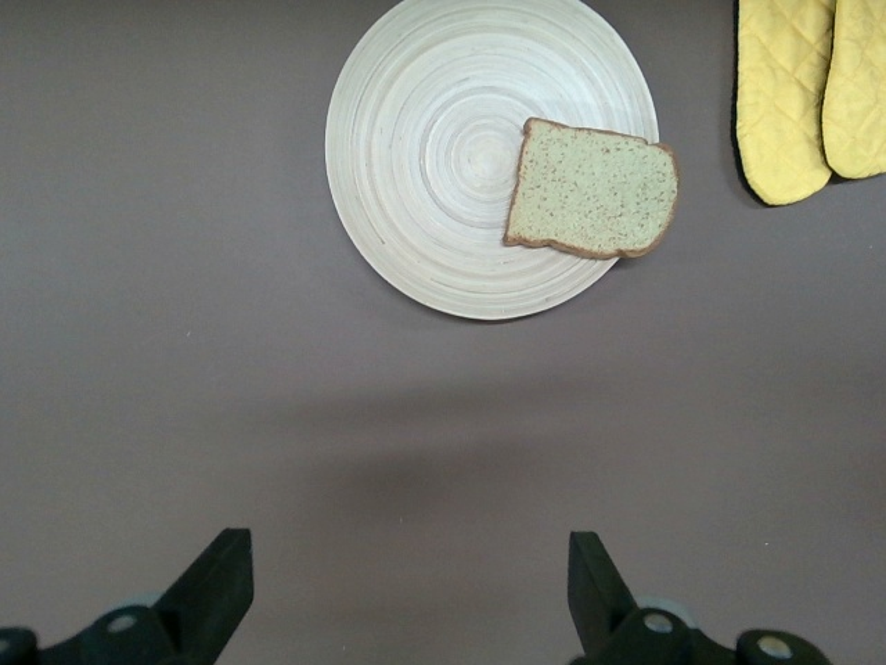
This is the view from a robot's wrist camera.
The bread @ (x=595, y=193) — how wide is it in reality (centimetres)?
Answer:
13.8 cm
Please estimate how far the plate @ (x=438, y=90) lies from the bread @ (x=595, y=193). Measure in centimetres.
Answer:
17.5 cm
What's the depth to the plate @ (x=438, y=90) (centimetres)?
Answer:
49.8 cm
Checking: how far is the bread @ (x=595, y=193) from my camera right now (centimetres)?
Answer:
48.0 cm
